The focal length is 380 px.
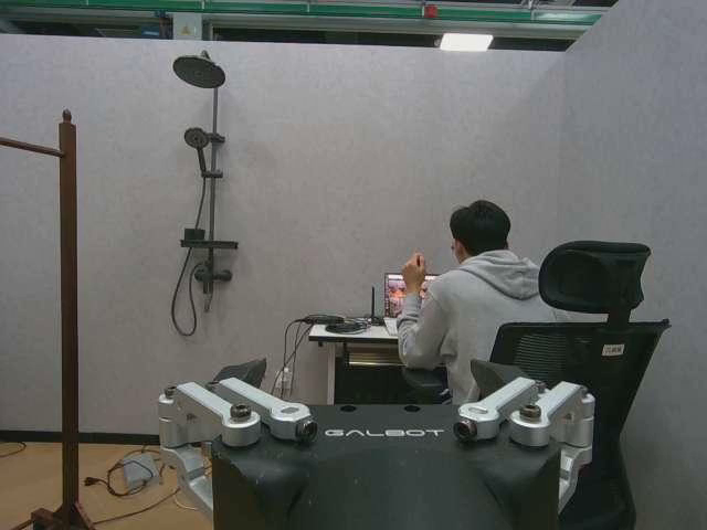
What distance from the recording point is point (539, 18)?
351.8 centimetres

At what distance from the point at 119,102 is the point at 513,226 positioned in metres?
2.14

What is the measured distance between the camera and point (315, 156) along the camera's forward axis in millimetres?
1984

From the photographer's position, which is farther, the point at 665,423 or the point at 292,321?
the point at 292,321

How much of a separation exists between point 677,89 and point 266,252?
1.75 metres

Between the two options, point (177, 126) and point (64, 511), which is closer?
point (64, 511)

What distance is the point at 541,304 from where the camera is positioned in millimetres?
1081

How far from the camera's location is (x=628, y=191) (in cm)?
143.7

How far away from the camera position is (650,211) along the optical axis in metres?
1.31

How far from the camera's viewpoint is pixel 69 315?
128.6 centimetres

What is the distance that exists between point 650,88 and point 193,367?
2.31m

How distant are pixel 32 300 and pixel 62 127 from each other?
1189 mm

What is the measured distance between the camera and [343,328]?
5.370 ft

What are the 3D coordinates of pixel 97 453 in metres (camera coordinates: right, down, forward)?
(-1.267, 1.018, 1.882)

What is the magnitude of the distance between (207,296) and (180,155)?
742mm

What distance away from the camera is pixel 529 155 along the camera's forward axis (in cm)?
201.6

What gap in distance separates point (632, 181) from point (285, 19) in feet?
9.66

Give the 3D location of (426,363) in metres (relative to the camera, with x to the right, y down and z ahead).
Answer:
(0.228, 0.347, 1.163)

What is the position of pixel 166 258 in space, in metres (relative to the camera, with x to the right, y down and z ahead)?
(-0.962, 0.049, 1.980)

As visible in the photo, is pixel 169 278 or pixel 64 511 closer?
pixel 64 511

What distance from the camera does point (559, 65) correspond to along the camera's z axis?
2.02 meters
